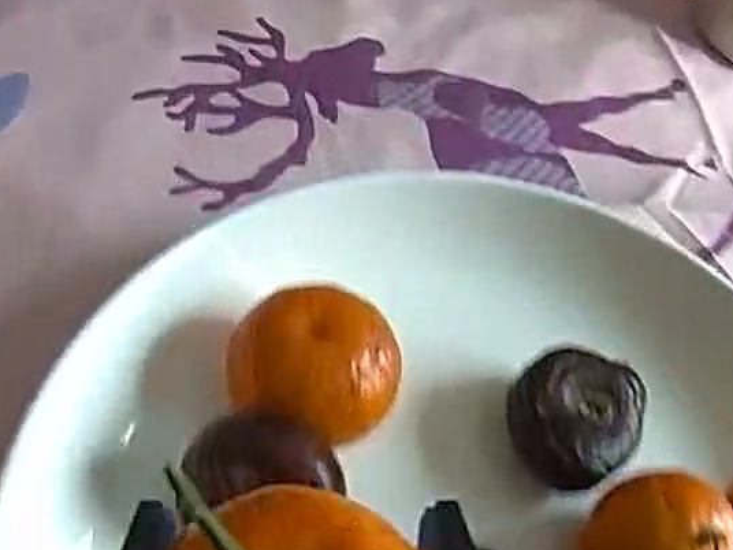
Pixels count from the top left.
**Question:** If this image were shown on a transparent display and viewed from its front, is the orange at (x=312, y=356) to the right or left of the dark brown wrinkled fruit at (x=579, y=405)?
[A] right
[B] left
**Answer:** B

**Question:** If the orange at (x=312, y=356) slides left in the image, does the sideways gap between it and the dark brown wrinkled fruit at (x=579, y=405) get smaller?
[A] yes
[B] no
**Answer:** B

